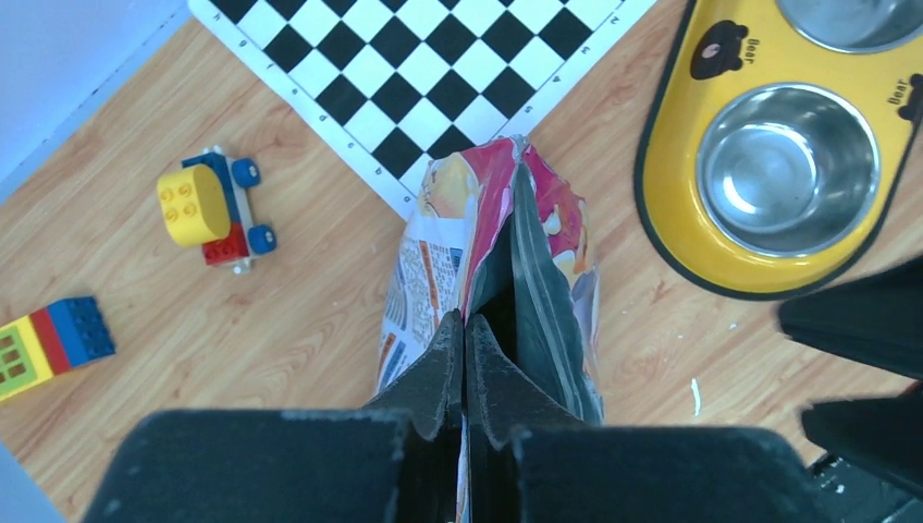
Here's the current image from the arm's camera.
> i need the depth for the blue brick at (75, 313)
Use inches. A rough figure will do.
17 inches
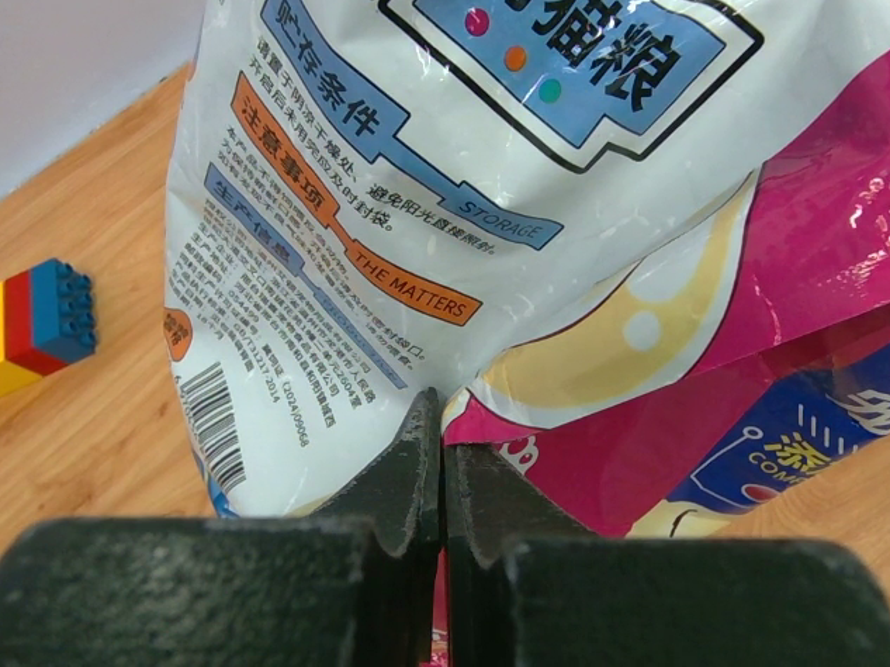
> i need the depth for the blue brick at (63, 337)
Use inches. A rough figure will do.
15 inches
